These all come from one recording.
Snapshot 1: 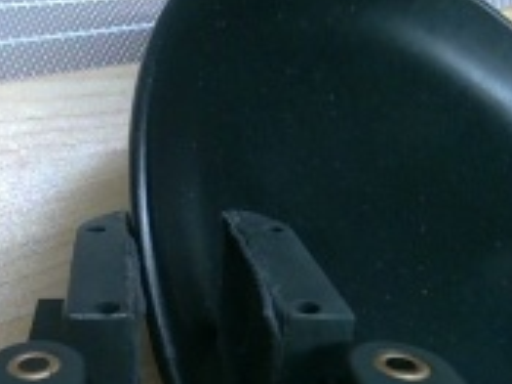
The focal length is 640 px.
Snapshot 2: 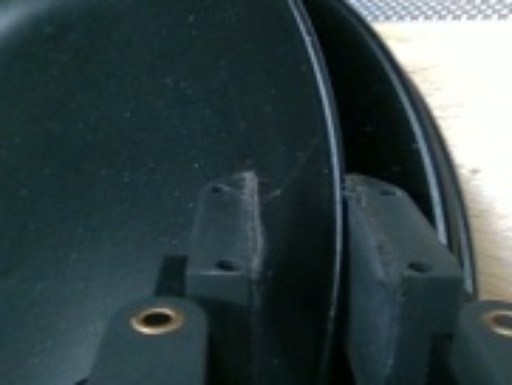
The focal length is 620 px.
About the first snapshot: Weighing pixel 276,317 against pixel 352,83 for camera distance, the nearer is pixel 276,317.
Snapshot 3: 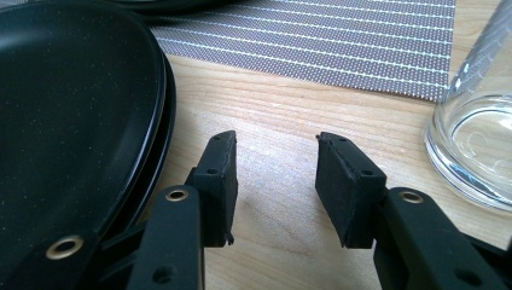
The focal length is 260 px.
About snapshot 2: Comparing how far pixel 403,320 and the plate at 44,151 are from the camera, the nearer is pixel 403,320.
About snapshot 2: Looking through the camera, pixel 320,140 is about 10.7 centimeters away.
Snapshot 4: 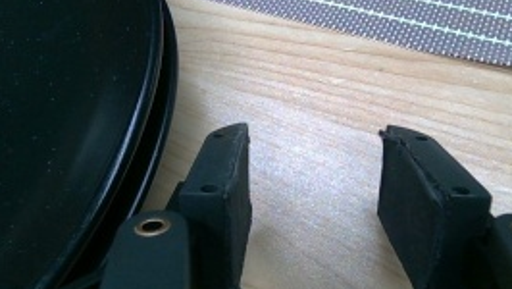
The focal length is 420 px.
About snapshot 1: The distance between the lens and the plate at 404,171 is 21.1 centimeters.
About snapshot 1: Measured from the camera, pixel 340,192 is 19.3 centimeters away.
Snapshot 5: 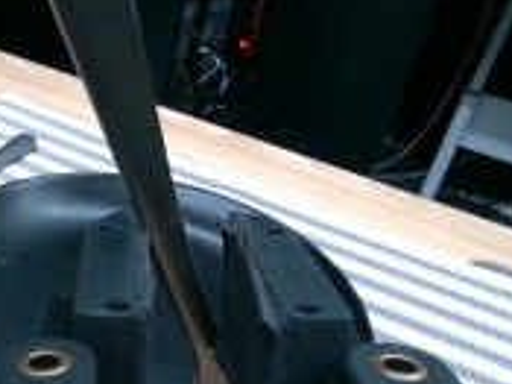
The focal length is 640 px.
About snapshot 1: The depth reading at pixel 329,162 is 19.4 centimeters.
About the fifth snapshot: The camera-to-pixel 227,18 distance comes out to 194.0 centimeters.
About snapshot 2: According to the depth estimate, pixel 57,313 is 17.7 centimeters from the camera.
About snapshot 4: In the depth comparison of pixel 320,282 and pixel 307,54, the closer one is pixel 320,282.
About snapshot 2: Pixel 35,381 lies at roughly 17.1 centimeters from the camera.
